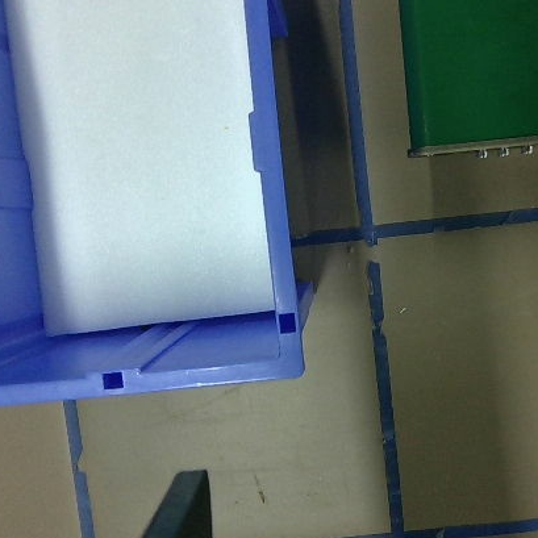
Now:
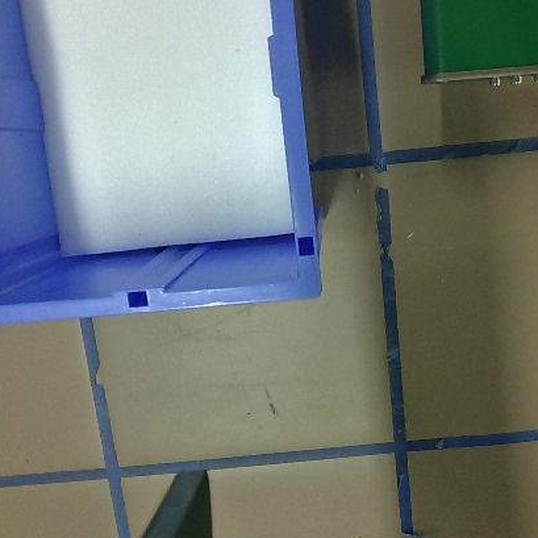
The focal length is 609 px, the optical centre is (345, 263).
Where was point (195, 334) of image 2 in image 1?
[181, 416]
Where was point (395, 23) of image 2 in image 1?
[382, 100]
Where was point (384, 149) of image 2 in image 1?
[375, 222]
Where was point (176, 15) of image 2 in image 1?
[166, 95]
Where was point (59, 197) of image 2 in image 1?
[44, 275]
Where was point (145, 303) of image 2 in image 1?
[120, 384]
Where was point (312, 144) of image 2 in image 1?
[301, 218]
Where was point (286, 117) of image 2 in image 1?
[266, 192]
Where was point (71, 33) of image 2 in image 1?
[63, 114]
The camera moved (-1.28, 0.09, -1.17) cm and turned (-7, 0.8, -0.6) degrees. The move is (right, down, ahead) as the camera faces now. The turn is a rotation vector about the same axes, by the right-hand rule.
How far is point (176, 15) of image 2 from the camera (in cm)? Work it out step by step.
Same point in image 1: (166, 95)
Lens distortion: small
With the camera's turn undone = (166, 95) rotated by (7, -0.8, 0.6) degrees = (151, 9)
Parallax in x = 151 − 176 = -25 px
Pixels from centre = 151 − 345 = -194 px
Depth = (focal length × move right − pixels from centre × move ahead) / parallax = (609 × (-1.28) − (-194) × (-1.17)) / (-25) = (-779.52 − 226.98) / (-25) = -1006.5 / (-25) = 40.3 cm
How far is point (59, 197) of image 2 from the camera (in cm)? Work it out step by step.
Same point in image 1: (44, 275)
Lens distortion: small
With the camera's turn undone = (44, 275) rotated by (7, -0.8, 0.6) degrees = (32, 197)
Parallax in x = 32 − 59 = -27 px
Pixels from centre = 32 − 345 = -313 px
Depth = (focal length × move right − pixels from centre × move ahead) / parallax = (609 × (-1.28) − (-313) × (-1.17)) / (-27) = (-779.52 − 366.21) / (-27) = -1145.73 / (-27) = 42.4 cm
